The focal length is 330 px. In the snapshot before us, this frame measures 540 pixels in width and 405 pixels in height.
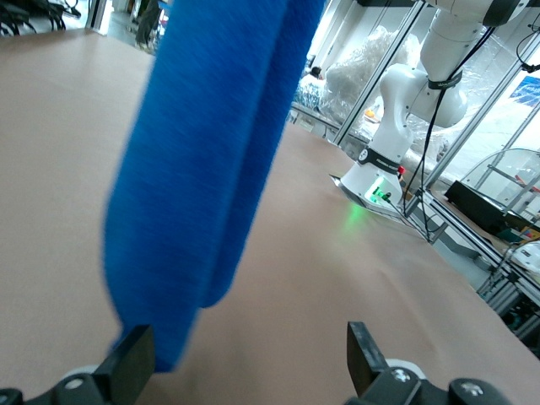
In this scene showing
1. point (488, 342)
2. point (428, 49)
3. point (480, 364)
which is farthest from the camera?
point (428, 49)

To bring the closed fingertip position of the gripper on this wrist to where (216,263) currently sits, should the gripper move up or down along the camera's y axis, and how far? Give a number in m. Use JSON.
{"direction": "up", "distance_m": 0.027}

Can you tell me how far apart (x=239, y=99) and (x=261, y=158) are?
0.05 meters

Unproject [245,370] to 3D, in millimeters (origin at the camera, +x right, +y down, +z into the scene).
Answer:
(-26, 156, 307)

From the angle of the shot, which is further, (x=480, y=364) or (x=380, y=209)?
(x=380, y=209)

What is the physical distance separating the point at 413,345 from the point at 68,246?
46.7 cm

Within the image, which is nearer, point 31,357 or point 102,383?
point 102,383

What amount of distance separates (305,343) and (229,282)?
8.16 inches

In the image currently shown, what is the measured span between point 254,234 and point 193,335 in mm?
239

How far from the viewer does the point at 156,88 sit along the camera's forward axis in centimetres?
13.4

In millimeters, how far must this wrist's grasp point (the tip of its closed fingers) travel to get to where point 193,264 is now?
45

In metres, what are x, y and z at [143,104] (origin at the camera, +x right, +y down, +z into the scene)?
(-0.055, -0.043, 0.137)

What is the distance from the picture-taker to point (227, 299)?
0.38 m

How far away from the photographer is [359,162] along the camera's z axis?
102.6 centimetres

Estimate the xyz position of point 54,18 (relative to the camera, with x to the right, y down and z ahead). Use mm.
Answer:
(-724, -624, 1077)

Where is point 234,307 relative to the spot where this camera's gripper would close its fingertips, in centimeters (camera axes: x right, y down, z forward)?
(-3.3, 5.3, 20.8)

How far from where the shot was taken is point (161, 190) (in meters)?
0.14

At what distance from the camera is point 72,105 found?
62.5 cm

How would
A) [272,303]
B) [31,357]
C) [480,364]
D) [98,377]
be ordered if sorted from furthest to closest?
[480,364]
[272,303]
[31,357]
[98,377]

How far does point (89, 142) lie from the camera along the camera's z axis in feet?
1.74

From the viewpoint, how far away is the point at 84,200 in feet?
1.32

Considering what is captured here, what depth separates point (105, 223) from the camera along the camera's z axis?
5.89 inches

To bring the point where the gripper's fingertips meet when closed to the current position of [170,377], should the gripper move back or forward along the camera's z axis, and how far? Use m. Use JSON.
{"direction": "forward", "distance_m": 0.104}

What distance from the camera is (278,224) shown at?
1.991 feet

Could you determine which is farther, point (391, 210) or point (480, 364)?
point (391, 210)

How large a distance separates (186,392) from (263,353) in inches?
3.66

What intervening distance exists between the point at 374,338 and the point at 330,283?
0.336ft
